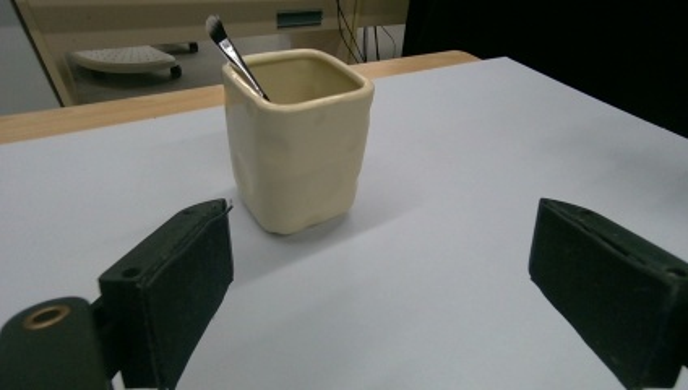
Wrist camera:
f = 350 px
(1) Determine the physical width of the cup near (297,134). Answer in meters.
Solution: Approx. 0.100 meters
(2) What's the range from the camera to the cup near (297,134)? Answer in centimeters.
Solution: Approx. 20.2 centimeters
